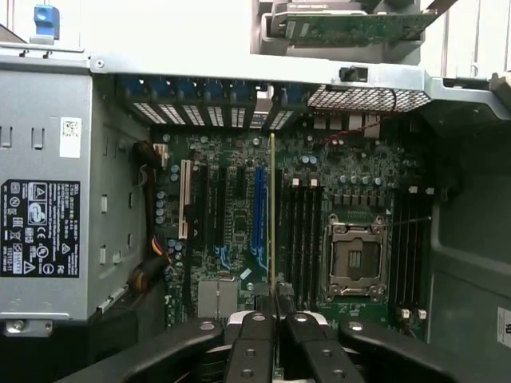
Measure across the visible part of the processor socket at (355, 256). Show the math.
Actual span ≈ 8.4 cm
Edges: (355, 223), (355, 295)
Span in pixels = 295 - 223 = 72 px
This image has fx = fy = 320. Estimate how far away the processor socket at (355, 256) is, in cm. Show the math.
Depth = focal length · actual span / span in pixels = 320 · 8.4 / 72 = 37.3 cm
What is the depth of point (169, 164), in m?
0.352
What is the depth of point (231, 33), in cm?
36.8
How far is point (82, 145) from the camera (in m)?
0.206
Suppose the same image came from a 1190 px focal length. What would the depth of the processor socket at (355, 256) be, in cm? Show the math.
Depth = focal length · actual span / span in pixels = 1190 · 8.4 / 72 = 138.8 cm
